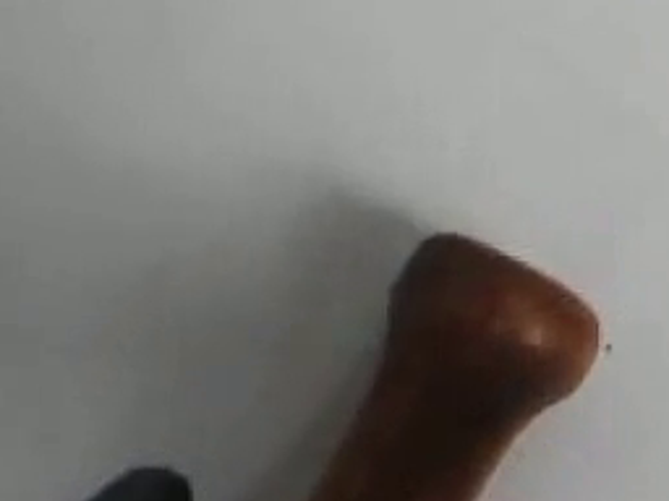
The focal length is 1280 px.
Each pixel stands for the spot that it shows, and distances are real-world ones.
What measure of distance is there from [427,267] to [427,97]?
27mm

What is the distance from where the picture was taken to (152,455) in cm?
16.7

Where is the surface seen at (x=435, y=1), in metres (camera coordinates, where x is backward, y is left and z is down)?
(-0.168, -0.013, -0.033)

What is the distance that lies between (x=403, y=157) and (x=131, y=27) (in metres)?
0.04

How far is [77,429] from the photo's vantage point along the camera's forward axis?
0.551ft

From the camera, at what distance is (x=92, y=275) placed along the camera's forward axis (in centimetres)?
16.9

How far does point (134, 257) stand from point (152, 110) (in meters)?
0.02

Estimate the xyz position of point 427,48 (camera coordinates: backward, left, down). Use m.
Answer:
(-0.168, -0.012, -0.026)

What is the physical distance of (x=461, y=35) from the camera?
0.17 meters

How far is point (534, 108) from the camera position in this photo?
166 millimetres

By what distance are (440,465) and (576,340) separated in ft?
0.07

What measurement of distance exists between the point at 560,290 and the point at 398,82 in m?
0.04

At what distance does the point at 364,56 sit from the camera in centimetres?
16.8

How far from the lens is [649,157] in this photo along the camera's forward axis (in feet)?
0.54

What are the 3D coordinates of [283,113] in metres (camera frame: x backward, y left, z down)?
(-0.169, 0.007, -0.018)

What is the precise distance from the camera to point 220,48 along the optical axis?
0.556ft

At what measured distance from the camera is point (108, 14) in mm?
171

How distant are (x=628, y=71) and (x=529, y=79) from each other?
0.043ft
